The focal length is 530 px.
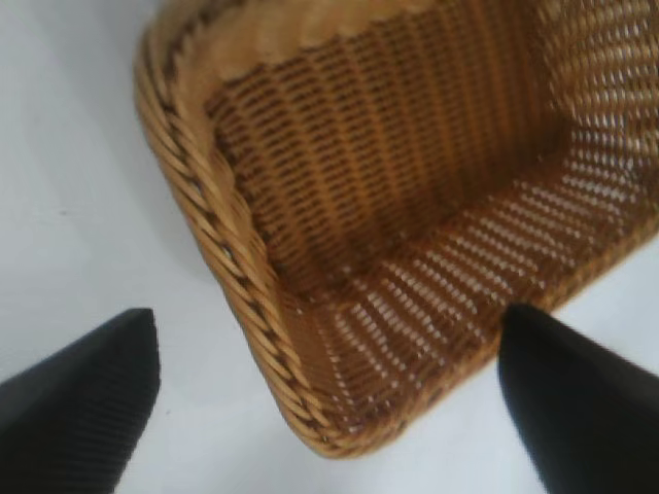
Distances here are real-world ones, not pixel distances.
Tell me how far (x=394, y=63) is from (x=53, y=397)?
0.803 ft

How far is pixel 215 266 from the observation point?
0.593ft

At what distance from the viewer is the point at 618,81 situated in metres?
0.309

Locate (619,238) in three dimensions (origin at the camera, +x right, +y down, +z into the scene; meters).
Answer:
(0.148, 0.003, 0.280)

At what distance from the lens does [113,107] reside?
0.243 m

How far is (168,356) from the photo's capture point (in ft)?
0.902

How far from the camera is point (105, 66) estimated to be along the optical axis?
239 mm

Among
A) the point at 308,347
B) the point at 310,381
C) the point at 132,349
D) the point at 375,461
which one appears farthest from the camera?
the point at 375,461

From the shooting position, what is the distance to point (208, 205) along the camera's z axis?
17.4 centimetres

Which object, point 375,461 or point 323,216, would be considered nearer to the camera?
point 323,216

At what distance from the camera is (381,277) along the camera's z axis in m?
0.301

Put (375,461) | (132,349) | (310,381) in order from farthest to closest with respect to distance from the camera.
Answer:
(375,461) > (310,381) > (132,349)

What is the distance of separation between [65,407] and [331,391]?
6.13 inches

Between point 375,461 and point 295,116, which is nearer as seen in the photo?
point 295,116

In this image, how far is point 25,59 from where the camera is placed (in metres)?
0.224

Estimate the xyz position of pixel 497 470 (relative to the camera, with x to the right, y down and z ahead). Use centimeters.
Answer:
(12.9, 18.9, 42.7)

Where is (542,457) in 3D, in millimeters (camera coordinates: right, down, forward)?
(41, 44, 106)

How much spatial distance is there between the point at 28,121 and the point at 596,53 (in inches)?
11.70

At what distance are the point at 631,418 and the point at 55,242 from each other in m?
0.237

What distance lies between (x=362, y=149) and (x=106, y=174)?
12.8cm

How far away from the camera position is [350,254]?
29.5 cm

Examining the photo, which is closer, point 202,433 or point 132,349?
point 132,349

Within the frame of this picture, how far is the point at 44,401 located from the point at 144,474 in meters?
0.234
